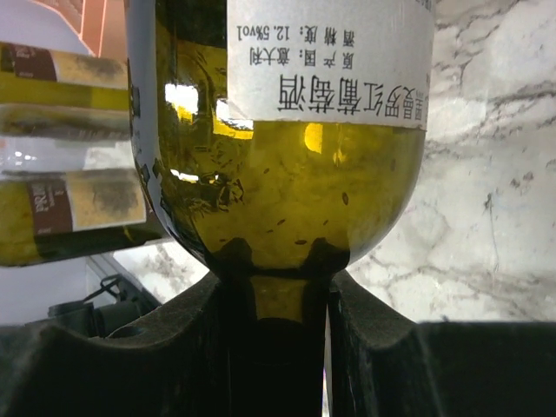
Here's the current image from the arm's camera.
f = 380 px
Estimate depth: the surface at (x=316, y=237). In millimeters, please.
Estimated at 81 millimeters.
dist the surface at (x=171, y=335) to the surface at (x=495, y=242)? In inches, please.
Estimated: 7.7 inches.
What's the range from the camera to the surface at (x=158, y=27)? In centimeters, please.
About 7.2 centimeters.
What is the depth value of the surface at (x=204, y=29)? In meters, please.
Close to 0.068 meters.
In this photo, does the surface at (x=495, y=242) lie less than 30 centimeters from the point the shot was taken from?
Yes
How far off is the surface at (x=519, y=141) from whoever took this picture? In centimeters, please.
Roughly 19.1 centimeters from the viewpoint.
